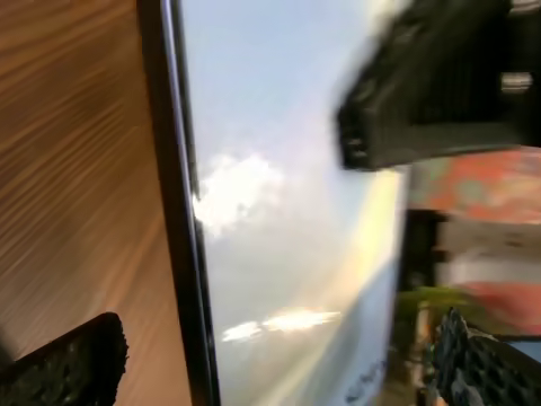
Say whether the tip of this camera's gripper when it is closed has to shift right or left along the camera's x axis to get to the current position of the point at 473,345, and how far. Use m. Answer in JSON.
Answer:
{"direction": "right", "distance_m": 0.042}

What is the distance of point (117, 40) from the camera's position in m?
0.246

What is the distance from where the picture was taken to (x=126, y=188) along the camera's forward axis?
25.0 cm

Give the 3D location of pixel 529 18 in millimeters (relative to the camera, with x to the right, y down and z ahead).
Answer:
(69, -49, 94)

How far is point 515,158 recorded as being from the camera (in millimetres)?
992

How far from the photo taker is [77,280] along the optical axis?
219 mm

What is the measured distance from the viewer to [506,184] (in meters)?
1.034

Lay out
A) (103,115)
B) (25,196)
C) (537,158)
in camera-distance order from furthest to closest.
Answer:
(537,158) → (103,115) → (25,196)

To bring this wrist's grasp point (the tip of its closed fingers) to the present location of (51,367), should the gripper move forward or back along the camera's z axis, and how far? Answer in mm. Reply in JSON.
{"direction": "back", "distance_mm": 26}

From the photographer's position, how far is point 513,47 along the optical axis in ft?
0.326

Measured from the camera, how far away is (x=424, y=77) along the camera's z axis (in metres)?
0.083

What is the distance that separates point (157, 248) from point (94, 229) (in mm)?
52

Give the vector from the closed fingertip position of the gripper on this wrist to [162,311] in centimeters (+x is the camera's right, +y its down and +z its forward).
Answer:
(-8.3, 4.6, 17.8)

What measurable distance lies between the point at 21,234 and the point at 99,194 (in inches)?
1.93

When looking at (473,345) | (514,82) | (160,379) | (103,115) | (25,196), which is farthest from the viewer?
(160,379)

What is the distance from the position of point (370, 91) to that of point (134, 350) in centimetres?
24.2

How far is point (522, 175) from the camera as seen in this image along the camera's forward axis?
1.004 m

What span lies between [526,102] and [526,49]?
0.016 metres

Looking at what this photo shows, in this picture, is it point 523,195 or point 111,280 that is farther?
point 523,195

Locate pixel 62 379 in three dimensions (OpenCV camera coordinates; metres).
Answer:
(-0.040, 0.034, 0.072)

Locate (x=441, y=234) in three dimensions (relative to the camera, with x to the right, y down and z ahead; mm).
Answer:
(195, 35, 408)

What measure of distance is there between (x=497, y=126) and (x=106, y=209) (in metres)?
0.218

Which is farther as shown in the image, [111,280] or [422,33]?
[111,280]

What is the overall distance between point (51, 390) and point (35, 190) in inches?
6.39

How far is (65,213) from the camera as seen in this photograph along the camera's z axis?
0.214m

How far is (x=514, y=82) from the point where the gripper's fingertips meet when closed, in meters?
0.098

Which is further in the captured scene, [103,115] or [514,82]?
[103,115]
